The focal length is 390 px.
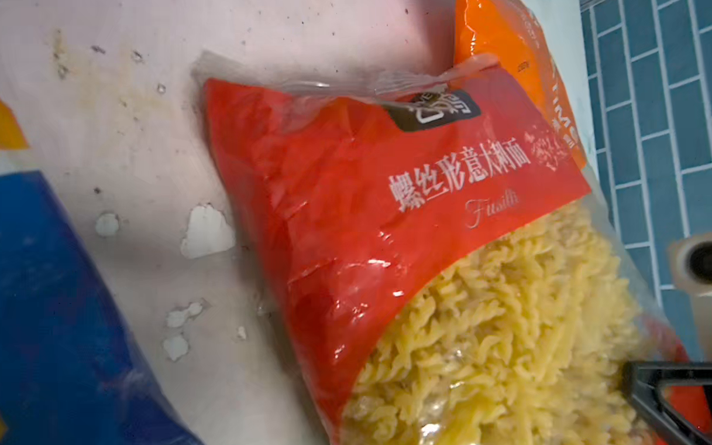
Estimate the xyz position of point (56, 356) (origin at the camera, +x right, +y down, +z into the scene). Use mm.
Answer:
(-59, 24, 73)

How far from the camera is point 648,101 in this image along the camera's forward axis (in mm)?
649

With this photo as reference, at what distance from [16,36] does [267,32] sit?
0.295 ft

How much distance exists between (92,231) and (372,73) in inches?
6.43

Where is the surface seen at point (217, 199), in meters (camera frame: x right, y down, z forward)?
(-0.051, -0.007, 0.144)

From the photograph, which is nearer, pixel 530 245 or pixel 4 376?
pixel 4 376

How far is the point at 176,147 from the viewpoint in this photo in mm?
136

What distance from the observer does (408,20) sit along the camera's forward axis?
0.266m

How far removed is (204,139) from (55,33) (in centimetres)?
4.8

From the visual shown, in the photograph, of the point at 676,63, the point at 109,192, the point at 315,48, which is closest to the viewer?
the point at 109,192

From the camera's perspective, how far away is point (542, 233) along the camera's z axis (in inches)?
6.56

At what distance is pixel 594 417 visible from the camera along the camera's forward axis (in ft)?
0.499

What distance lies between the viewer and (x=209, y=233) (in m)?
0.139

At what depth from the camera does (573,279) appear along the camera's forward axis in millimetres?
167

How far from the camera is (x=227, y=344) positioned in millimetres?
135

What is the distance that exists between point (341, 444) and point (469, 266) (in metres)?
0.073

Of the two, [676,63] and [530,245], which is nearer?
[530,245]

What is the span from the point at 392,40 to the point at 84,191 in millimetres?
191

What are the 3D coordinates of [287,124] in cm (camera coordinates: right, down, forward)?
(-2.4, -3.1, 13.8)

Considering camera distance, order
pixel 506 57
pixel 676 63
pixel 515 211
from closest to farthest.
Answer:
pixel 515 211
pixel 506 57
pixel 676 63

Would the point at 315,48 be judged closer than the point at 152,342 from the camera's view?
No

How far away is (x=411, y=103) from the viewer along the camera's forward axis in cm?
16.1
